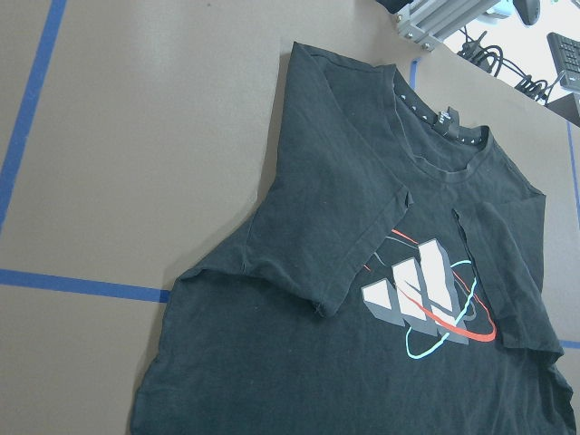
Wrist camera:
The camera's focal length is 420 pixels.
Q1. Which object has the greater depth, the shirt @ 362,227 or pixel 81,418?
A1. Looks like the shirt @ 362,227.

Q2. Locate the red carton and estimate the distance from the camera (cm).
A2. There isn't a red carton in this view.

